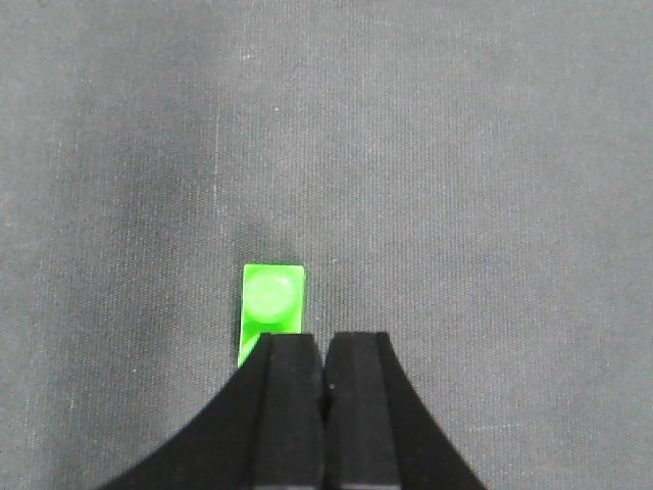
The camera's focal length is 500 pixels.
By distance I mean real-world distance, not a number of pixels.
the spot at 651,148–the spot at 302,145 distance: 20.8 centimeters
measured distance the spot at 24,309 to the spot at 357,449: 27.7 centimeters
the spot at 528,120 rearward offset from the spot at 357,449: 23.2 centimeters
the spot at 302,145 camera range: 30.3 centimeters
